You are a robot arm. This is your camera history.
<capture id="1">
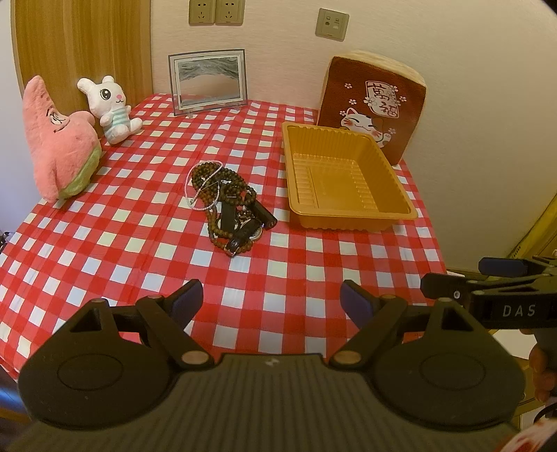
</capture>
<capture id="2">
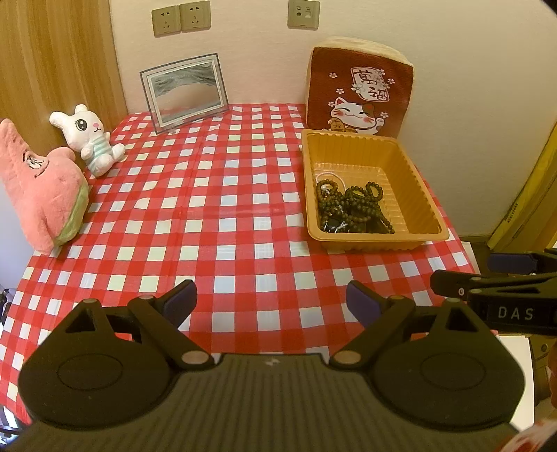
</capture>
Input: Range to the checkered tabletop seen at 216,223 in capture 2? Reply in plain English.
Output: 40.4 cm, roughly.
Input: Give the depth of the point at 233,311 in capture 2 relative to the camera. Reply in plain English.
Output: 30.2 cm.
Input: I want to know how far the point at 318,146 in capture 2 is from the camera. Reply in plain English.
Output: Close to 49.1 cm.
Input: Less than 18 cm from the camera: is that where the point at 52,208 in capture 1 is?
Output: No
